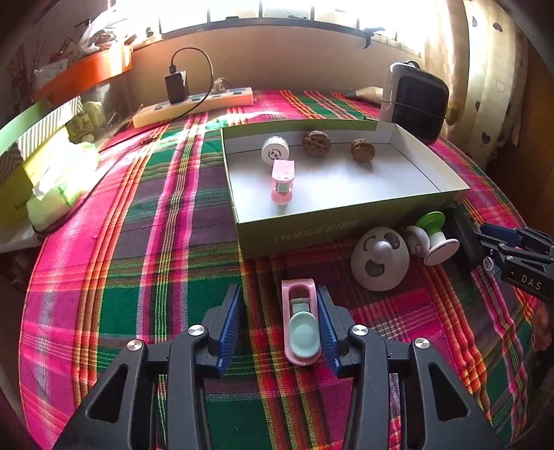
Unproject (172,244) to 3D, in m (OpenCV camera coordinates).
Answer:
(-0.079, 0.007, 0.150)

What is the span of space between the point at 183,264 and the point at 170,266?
0.01 metres

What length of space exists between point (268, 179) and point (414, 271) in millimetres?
150

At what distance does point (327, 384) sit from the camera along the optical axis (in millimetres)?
93

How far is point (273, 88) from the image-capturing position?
49.3cm

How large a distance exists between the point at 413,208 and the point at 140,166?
11.82 inches

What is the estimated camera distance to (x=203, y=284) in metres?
0.13

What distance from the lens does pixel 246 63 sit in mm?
430

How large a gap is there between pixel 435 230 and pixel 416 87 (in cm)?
25.0

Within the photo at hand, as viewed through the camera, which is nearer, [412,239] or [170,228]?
[412,239]

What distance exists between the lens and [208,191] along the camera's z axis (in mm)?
187

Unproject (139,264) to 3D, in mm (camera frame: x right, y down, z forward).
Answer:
(-105, 22, 137)

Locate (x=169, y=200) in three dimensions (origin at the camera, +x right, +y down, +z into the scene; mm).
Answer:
(-99, -32, 179)

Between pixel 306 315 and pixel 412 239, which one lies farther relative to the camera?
pixel 412 239

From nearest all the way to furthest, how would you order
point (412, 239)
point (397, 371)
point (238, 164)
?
point (397, 371), point (412, 239), point (238, 164)

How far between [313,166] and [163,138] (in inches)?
9.29

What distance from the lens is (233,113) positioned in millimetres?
325

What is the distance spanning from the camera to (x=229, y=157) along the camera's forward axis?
0.22 m

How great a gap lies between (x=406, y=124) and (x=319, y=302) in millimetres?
325

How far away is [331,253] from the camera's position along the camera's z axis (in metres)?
0.15

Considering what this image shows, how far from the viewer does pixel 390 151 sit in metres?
0.25

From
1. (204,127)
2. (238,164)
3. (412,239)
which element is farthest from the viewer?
(204,127)

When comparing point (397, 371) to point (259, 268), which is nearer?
point (397, 371)
